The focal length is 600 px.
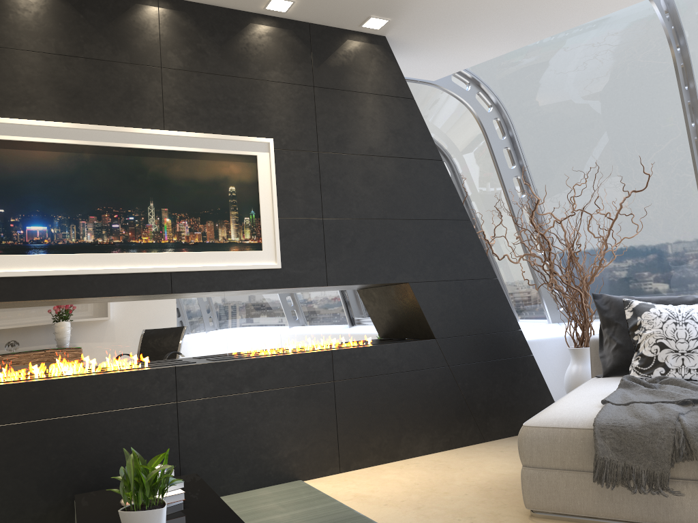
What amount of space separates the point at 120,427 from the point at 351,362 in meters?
1.41

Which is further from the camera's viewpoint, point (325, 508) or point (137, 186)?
point (137, 186)

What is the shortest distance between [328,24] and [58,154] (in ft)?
6.27

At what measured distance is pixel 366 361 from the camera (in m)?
3.90

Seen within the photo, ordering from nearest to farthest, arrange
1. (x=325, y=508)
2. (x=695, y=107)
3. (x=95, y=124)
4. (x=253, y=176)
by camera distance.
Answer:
(x=325, y=508), (x=95, y=124), (x=253, y=176), (x=695, y=107)

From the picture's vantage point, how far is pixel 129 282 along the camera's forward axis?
327 cm

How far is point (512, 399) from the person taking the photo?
14.6 ft

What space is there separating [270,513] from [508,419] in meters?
2.07

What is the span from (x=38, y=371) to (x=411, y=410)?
2.25 m

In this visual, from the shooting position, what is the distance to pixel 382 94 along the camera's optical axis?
4.19 m

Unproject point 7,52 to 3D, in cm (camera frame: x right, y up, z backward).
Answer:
(-176, 108, -311)

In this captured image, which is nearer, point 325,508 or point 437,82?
point 325,508

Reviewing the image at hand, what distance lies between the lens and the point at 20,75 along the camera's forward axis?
10.3 feet

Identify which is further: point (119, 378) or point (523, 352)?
point (523, 352)

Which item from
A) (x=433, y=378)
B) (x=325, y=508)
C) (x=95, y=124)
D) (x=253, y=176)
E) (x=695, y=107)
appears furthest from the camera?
(x=695, y=107)

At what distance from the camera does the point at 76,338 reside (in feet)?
11.3

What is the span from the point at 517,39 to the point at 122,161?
9.65 ft

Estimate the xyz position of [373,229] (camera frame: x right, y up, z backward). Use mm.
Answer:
(166, 212, -4034)

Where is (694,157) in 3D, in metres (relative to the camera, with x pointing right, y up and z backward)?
(2.72, 0.82, -4.75)

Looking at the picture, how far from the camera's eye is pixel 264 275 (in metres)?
3.64

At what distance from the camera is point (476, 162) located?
18.8 ft

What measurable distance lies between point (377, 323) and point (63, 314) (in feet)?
6.81

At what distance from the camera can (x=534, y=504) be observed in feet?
8.95
